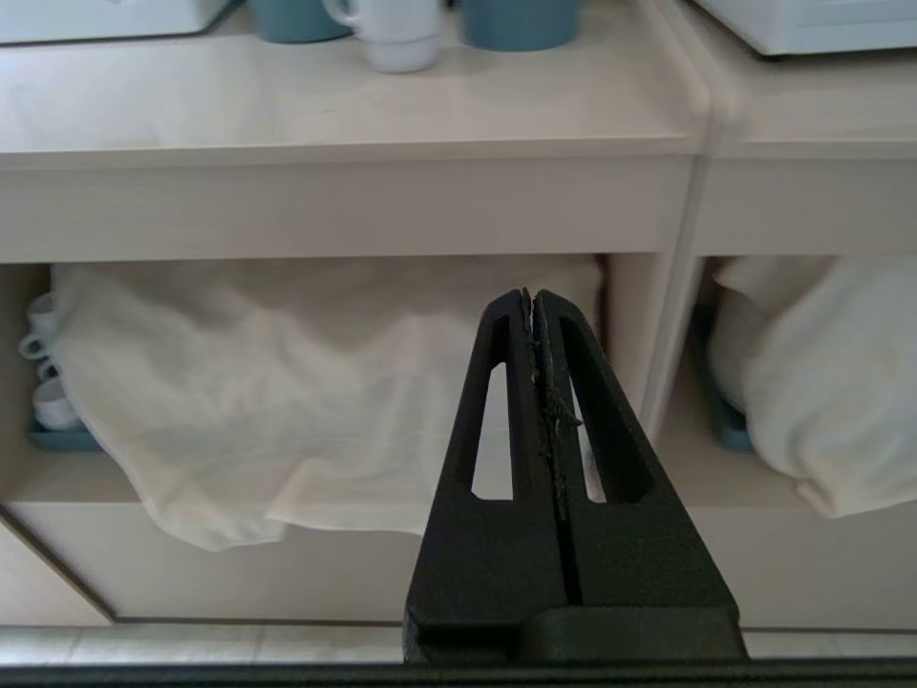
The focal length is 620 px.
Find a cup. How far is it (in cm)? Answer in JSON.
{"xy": [58, 419], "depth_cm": 85.1}
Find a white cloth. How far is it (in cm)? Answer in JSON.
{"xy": [262, 374], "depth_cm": 76.6}
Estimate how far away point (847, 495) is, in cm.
75.6
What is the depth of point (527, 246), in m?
0.51
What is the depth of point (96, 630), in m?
1.09
